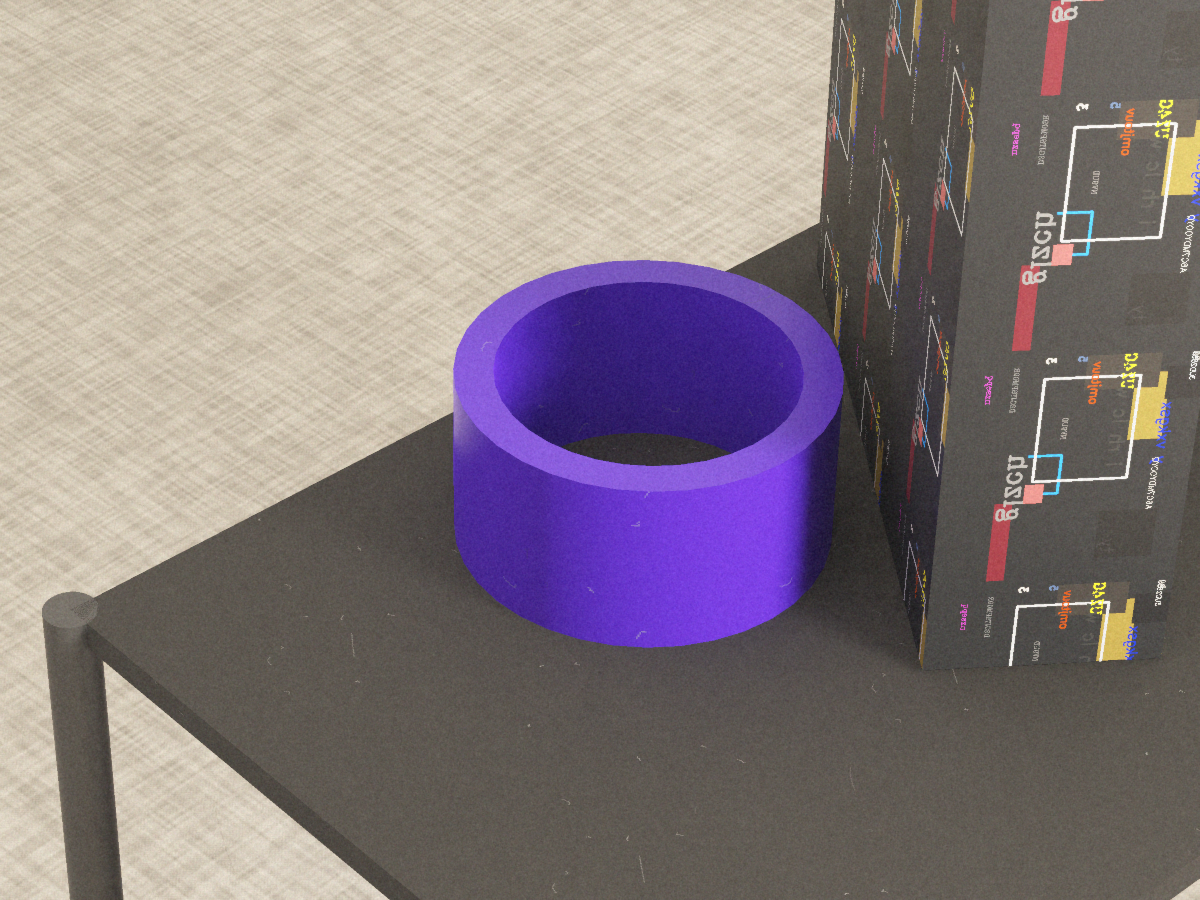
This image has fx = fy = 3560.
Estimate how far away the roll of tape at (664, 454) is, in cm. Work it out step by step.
Physical size ≈ 9.3 cm
Endpoints: (454, 441), (836, 465)
Size in the image = √((836 − 454)² + (465 − 441)²) = 383 px
Depth = focal length × physical size ÷ size in the image = 3560 × 9.3 ÷ 383 = 86.4 cm
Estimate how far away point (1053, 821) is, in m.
0.816
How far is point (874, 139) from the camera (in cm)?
88.8
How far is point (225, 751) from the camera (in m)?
0.836
